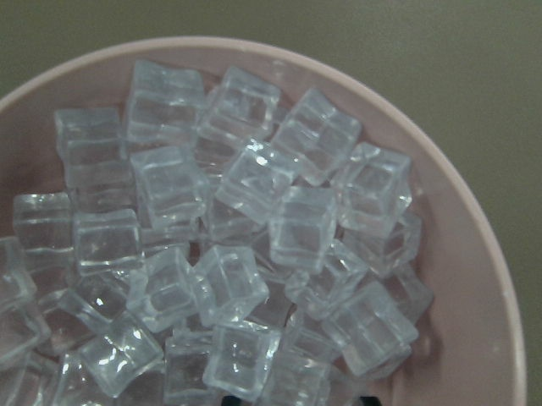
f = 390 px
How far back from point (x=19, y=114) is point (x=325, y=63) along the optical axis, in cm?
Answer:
8 cm
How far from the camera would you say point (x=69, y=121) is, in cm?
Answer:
15 cm
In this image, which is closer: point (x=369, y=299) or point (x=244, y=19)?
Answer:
point (x=369, y=299)
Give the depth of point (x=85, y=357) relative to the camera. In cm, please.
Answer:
15 cm
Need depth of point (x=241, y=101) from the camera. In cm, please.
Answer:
15 cm
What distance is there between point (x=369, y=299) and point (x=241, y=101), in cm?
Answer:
9 cm
